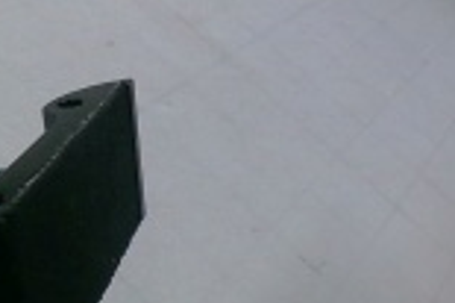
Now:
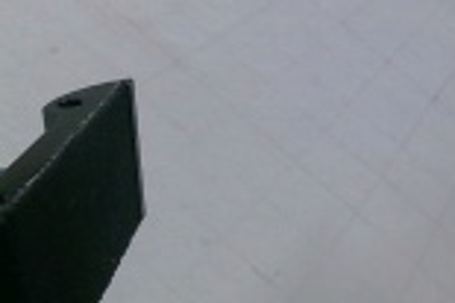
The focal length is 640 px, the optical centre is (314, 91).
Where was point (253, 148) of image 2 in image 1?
[298, 142]
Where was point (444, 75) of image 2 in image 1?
out of view
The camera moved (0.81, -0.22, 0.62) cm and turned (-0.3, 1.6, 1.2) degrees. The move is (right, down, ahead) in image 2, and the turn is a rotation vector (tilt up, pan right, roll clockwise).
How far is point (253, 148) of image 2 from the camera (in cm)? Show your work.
Match in image 1: (298, 142)
Lens distortion: small
With the camera's turn undone = (298, 142) rotated by (0.3, -1.6, -1.2) degrees = (281, 139)
Disparity in x = 281 - 253 = 28 px
Pixels from centre = 281 - 314 = -33 px
Depth = (focal length * move right - pixels from centre * move ahead) / disparity = (640 * 0.81 - (-33) * 0.62) / 28 = (518.4 - (-20.46)) / 28 = 538.86 / 28 = 19.2 cm
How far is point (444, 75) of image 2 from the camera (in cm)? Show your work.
Match in image 1: out of view, so can't triangulate
Estimated depth ≈ 27.5 cm
